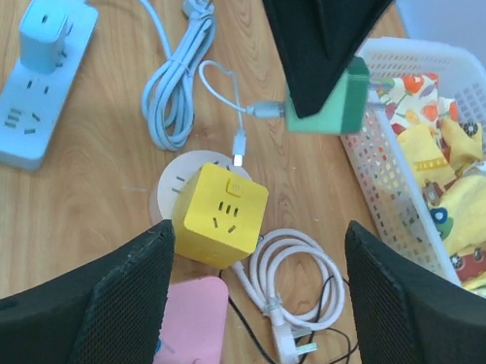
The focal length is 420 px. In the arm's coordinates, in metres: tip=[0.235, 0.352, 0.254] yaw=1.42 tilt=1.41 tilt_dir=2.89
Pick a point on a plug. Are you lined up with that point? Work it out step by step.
Plug: pixel (44, 25)
Where the gripper would land if lowered straight down: (108, 326)
Error right in the image ≈ -0.105 m
Error up in the image ≈ 0.205 m
Image right, in the arm's axes = (cos(yaw), sin(yaw)) = (cos(1.42), sin(1.42)) = (0.150, 0.989)
Image up, in the arm's axes = (-sin(yaw), cos(yaw)) = (-0.989, 0.150)
Move = error right · image right + error up · image up = -0.105 · (0.150, 0.989) + 0.205 · (-0.989, 0.150) = (-0.218, -0.073) m
New position = tip + move = (0.235, 0.352) + (-0.218, -0.073) = (0.017, 0.279) m
Distance to move = √((-0.218)² + (-0.073)²) = 0.230 m
Lined up (within 0.02 m)? 0.230 ≥ 0.02, so no
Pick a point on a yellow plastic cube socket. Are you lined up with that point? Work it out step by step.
Yellow plastic cube socket: pixel (217, 215)
Where the gripper would land if lowered straight down: (108, 326)
Error right in the image ≈ 0.046 m
Error up in the image ≈ 0.072 m
Image right, in the arm's axes = (cos(yaw), sin(yaw)) = (cos(1.42), sin(1.42)) = (0.150, 0.989)
Image up, in the arm's axes = (-sin(yaw), cos(yaw)) = (-0.989, 0.150)
Move = error right · image right + error up · image up = 0.046 · (0.150, 0.989) + 0.072 · (-0.989, 0.150) = (-0.064, 0.056) m
New position = tip + move = (0.235, 0.352) + (-0.064, 0.056) = (0.171, 0.408) m
Distance to move = √((-0.064)² + 0.056²) = 0.085 m
Lined up (within 0.02 m)? 0.085 ≥ 0.02, so no
